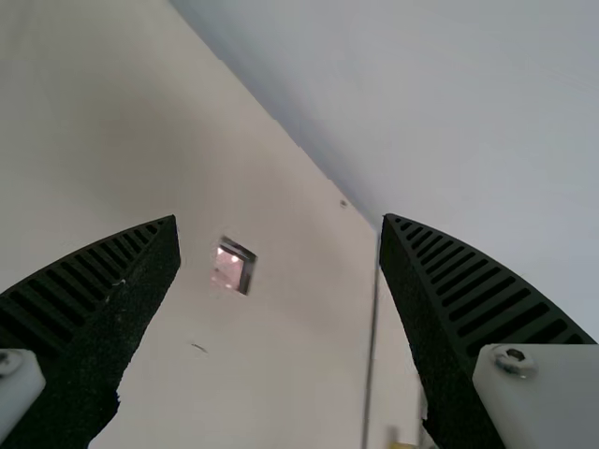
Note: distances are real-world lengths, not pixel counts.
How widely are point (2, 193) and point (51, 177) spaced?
34 millimetres

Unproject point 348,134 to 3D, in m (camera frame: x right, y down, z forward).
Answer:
(0.080, -0.139, 0.598)

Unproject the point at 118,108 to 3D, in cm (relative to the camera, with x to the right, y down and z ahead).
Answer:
(-16.5, -10.1, 32.9)

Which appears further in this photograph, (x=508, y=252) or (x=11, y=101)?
(x=508, y=252)

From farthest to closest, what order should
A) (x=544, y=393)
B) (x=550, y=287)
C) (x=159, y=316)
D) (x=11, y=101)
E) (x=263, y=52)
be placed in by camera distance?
(x=550, y=287)
(x=263, y=52)
(x=159, y=316)
(x=11, y=101)
(x=544, y=393)

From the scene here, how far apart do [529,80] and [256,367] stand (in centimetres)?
49.5

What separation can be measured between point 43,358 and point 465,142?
0.601 meters

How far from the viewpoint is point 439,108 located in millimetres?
525

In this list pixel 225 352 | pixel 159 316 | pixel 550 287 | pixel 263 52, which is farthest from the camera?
pixel 550 287

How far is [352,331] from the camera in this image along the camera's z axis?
635 mm

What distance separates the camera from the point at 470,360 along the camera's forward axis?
72 millimetres

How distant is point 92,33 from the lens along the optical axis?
31.7 cm

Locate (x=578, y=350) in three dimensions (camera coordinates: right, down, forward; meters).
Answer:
(0.052, 0.025, 0.068)

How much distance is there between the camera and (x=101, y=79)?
0.319 metres

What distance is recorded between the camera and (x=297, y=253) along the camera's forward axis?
1.764 ft

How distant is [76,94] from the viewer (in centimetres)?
29.8

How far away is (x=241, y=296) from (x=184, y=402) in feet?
0.417

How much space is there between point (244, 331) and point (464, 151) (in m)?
0.433

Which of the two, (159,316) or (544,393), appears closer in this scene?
(544,393)

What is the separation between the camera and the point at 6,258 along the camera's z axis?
0.803 ft

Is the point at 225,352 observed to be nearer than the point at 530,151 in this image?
Yes

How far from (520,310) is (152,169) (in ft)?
1.109

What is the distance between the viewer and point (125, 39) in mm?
344
